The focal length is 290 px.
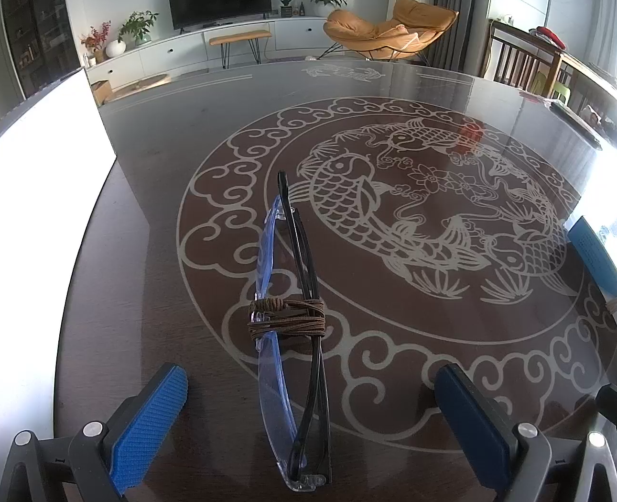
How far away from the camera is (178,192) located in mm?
180

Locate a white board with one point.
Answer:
[25, 217]

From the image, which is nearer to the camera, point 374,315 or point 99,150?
point 374,315

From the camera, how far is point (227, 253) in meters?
0.145

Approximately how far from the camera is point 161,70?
1961mm

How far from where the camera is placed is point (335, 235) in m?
0.152

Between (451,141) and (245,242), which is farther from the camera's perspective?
(451,141)

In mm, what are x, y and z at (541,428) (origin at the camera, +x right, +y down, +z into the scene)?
(105, 75, 82)

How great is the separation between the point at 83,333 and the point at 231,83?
0.333 meters

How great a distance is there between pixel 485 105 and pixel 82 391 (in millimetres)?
483

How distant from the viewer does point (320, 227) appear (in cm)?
15.6

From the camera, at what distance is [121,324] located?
0.392 ft

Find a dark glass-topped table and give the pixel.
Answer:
[412, 108]

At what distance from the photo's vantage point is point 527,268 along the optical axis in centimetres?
13.9

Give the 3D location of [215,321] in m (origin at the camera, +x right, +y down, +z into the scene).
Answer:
(-0.041, 0.030, 0.121)

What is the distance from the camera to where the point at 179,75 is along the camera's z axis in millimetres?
2011

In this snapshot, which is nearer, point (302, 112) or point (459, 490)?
point (459, 490)

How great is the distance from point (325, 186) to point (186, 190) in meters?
0.091

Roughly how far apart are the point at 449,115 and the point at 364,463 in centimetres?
31.8
